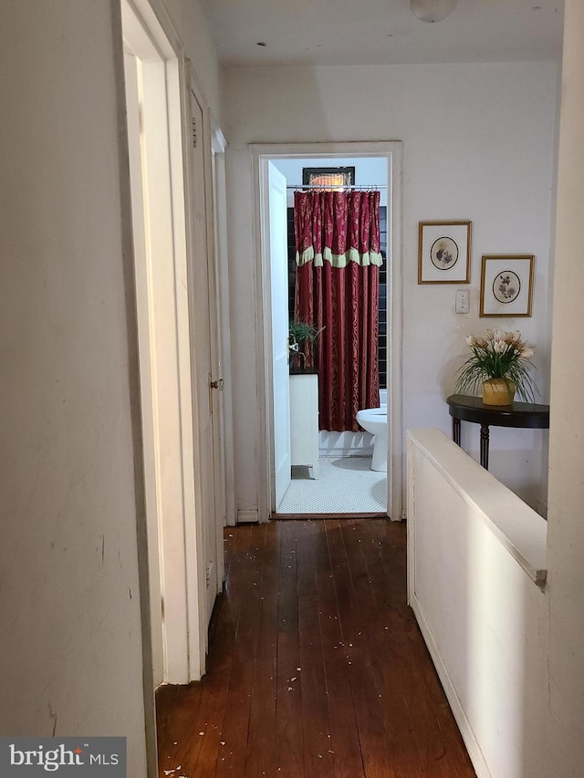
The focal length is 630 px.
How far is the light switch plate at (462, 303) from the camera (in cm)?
364.8
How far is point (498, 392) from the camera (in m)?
3.395
